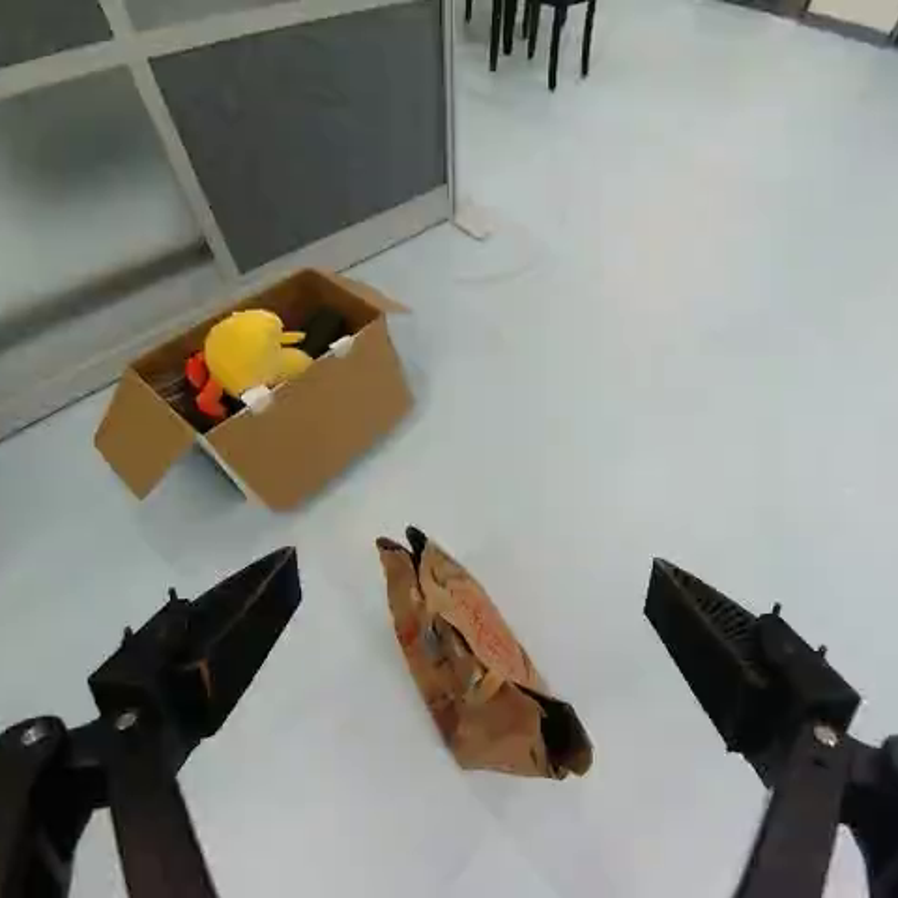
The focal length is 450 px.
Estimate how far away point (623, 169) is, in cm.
201.7
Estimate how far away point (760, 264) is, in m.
1.58
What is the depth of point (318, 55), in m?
1.07
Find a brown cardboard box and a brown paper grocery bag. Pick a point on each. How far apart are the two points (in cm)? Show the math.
Brown cardboard box: pixel (281, 448), depth ≈ 89.3 cm
Brown paper grocery bag: pixel (494, 709), depth ≈ 56.5 cm
Gap across the image ≈ 53.6 cm
Depth gap = 89.3 − 56.5 = 32.8 cm
Distance = √(gap across the image² + depth gap²) = √(53.6² + 32.8²) = 62.8 cm
